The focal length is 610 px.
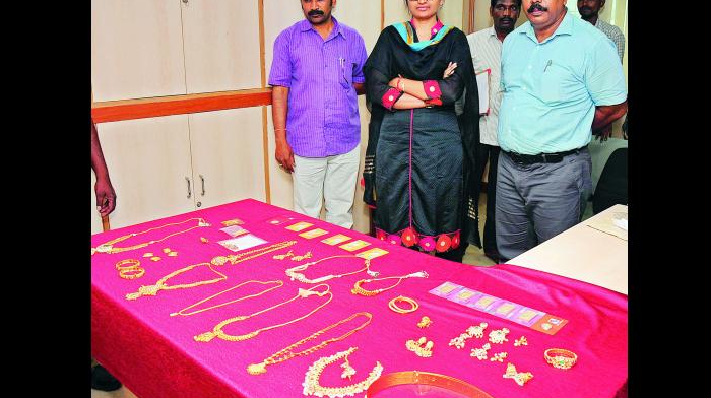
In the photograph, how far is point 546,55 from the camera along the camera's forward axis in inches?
98.2

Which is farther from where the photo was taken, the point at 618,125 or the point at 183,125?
the point at 618,125

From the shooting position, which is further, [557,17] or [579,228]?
[557,17]

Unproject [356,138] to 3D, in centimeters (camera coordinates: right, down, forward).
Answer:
(0, -34, 342)

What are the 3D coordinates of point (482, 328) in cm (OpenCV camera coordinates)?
(26, 27, 127)

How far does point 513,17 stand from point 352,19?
3.05 feet

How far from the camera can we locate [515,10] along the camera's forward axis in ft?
11.5

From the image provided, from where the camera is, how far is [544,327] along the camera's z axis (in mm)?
1279

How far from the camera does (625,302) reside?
4.57ft

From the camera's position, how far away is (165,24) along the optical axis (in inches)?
110

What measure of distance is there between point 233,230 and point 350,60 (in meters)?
1.63

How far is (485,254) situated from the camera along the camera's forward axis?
3.77 metres

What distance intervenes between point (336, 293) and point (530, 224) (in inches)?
58.2

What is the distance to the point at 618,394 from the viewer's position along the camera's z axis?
1054 millimetres

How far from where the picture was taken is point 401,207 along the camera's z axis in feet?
10.3

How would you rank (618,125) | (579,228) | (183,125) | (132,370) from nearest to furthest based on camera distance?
1. (132,370)
2. (579,228)
3. (183,125)
4. (618,125)

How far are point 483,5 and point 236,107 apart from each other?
6.95 ft

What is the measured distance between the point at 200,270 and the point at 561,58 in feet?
5.48

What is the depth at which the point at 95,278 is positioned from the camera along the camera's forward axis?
1601mm

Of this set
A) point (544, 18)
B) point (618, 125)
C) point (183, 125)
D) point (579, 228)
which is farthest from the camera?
point (618, 125)

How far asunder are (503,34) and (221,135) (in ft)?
5.65

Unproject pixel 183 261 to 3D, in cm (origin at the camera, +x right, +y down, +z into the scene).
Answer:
(-48, 17, 170)

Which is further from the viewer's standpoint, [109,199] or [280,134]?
[280,134]
